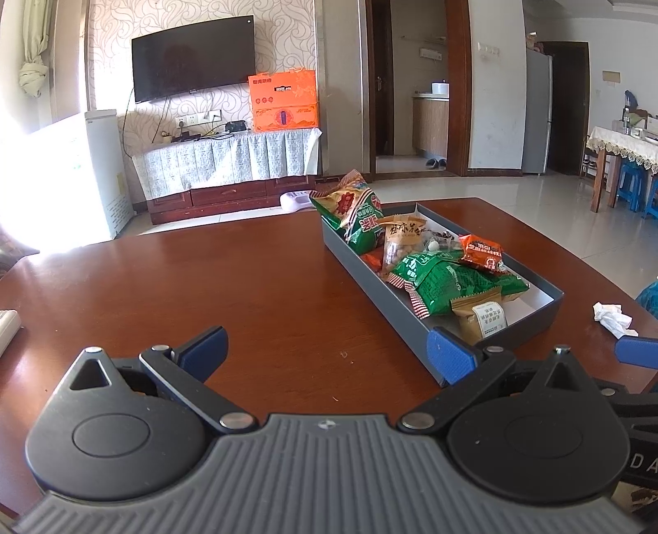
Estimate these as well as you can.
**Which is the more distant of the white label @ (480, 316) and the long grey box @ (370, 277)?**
long grey box

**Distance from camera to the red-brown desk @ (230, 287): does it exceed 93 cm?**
no

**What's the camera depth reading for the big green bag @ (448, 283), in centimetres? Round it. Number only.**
28

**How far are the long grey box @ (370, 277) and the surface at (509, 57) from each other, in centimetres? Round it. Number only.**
332

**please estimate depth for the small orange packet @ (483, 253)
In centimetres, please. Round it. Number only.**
29

